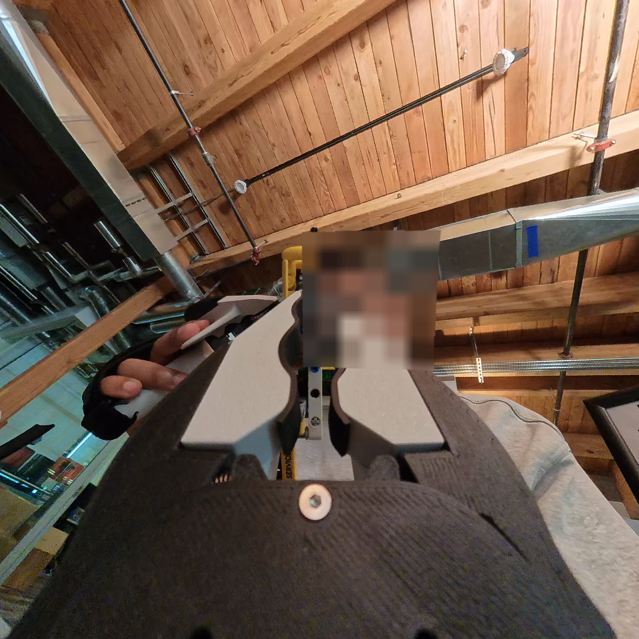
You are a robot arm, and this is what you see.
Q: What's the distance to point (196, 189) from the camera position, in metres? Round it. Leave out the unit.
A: 2.98
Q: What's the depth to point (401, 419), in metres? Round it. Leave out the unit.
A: 0.07
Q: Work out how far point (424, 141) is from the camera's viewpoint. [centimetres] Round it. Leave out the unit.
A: 213
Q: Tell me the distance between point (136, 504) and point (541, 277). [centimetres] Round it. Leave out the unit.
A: 328
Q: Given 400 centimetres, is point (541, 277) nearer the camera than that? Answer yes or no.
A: yes
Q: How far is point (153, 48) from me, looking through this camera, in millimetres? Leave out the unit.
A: 2273
